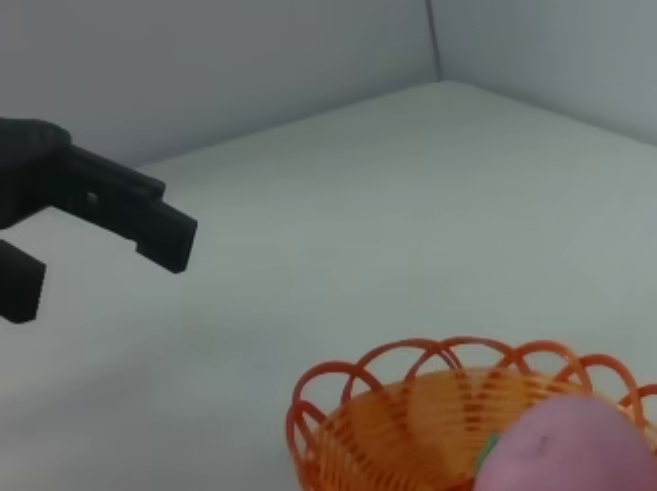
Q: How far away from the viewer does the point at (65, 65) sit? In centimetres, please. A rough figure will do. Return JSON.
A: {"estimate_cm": 85}
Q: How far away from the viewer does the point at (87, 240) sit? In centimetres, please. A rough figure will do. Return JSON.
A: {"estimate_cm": 75}
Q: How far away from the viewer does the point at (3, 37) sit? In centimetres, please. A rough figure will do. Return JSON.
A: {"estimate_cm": 82}
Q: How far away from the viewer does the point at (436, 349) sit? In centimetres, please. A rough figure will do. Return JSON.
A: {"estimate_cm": 46}
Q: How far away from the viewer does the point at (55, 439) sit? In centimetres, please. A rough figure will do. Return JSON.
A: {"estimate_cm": 53}
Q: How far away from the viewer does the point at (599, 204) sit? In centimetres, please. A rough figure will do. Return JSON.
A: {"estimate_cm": 66}
